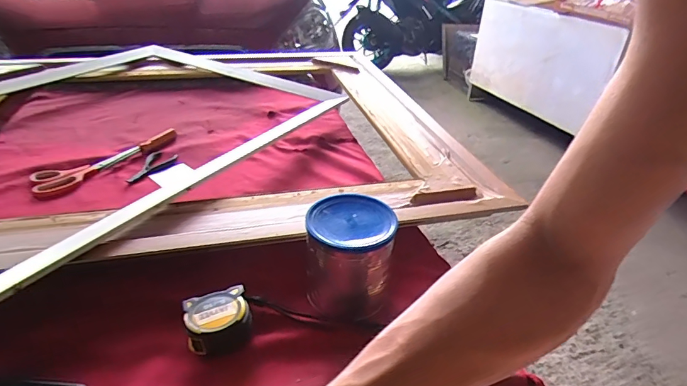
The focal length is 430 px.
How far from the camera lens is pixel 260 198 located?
0.657m

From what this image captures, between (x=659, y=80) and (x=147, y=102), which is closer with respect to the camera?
(x=659, y=80)

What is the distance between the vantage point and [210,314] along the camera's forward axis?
45.4 centimetres

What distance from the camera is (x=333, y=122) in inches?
39.70

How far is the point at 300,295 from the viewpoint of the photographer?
531 millimetres

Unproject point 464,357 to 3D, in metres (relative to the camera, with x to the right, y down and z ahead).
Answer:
(0.075, 0.102, 0.268)

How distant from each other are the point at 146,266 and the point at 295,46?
5.254 ft

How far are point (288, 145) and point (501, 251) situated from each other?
25.50 inches

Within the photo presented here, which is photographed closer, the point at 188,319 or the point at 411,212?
the point at 188,319

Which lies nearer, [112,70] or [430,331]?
[430,331]

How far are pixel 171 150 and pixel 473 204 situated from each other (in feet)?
1.913

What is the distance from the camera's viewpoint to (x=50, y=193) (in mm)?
693

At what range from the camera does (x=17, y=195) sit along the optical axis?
2.225 feet

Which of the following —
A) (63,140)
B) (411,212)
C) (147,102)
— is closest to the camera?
(411,212)

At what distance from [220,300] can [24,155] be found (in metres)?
0.591

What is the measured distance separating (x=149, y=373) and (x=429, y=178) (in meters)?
0.492

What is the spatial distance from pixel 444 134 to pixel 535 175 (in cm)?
195.4

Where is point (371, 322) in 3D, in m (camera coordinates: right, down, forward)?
(0.032, 0.150, 0.499)

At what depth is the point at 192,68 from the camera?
120.6 cm

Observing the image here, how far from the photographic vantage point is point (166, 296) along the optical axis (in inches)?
19.88

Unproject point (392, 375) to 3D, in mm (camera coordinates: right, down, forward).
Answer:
(30, 111, 263)

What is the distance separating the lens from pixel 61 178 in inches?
28.47

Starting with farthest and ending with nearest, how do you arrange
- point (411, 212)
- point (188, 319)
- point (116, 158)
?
point (116, 158) → point (411, 212) → point (188, 319)
